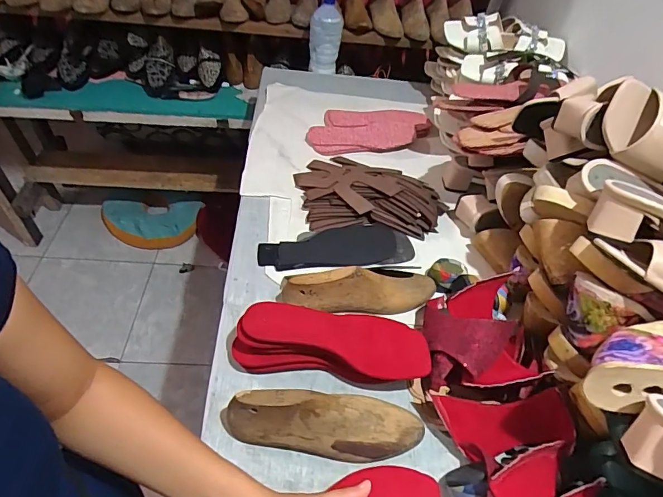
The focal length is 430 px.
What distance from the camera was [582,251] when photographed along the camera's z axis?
52.4cm

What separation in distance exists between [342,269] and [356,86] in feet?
2.39

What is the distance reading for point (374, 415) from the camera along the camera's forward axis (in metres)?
0.54

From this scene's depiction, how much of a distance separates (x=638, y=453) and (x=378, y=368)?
0.28 metres

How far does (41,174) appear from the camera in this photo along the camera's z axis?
166.5 cm

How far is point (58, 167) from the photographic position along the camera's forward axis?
5.539ft

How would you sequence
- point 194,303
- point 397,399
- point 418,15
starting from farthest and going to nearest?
point 194,303 → point 418,15 → point 397,399

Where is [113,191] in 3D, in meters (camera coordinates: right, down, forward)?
(-0.943, -0.247, 1.869)

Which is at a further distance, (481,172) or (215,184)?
(215,184)

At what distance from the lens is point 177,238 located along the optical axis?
1.73m

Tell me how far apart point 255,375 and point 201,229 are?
1.32m

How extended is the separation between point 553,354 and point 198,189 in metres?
1.42

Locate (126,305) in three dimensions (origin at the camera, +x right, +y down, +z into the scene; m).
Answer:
(-0.740, 0.205, 1.566)

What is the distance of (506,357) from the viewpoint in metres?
0.59

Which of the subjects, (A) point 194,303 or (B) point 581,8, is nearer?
(B) point 581,8

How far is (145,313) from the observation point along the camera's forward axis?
1.54 m

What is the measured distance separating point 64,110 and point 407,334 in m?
1.24

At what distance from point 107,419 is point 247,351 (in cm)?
22.2

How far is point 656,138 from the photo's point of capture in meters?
0.52

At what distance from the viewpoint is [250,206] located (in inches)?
32.45

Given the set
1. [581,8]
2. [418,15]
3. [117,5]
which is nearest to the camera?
[581,8]

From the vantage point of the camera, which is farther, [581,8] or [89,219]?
[89,219]

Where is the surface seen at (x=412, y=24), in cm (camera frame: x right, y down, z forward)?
(25.5, -71.1, 137.0)
